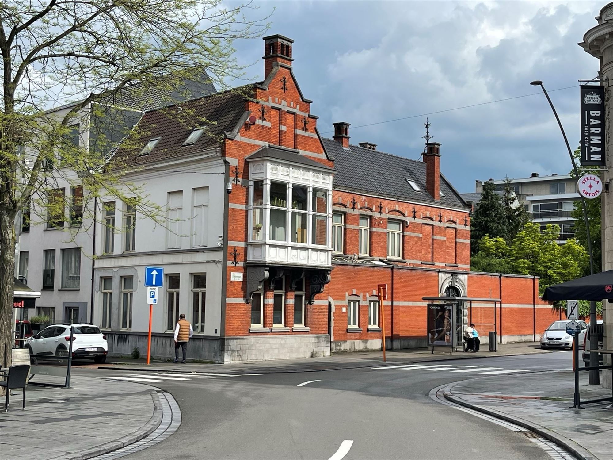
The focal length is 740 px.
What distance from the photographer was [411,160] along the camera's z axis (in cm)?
4500

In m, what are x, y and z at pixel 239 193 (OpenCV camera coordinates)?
(-2.59, -1.40, 28.45)

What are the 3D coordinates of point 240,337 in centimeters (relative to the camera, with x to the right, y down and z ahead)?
(-250, 403, 2781)

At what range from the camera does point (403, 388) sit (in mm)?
18734

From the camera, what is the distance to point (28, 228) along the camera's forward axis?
38.4 m

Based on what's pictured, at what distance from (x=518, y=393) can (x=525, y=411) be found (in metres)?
3.54

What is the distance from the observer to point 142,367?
2497 centimetres

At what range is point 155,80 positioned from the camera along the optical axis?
49.2 feet

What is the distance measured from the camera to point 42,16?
47.6 ft

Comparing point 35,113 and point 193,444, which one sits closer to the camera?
point 193,444

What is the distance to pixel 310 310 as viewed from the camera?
31.1 m

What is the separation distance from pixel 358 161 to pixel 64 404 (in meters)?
28.3

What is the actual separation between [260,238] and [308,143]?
5.46 m

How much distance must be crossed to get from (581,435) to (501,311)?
111 feet

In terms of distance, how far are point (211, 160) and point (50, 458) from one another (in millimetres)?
20366

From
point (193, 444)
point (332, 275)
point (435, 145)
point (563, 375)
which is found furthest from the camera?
point (435, 145)

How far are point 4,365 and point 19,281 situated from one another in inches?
568

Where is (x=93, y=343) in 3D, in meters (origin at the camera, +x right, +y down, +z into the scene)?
(-7.83, 4.15, 27.16)

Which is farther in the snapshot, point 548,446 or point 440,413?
point 440,413

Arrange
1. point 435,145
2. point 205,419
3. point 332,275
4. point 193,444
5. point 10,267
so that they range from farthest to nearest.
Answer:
point 435,145 > point 332,275 > point 10,267 > point 205,419 > point 193,444

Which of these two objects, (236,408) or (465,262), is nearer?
(236,408)

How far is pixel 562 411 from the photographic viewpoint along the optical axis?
45.3 ft

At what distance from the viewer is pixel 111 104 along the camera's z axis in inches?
618
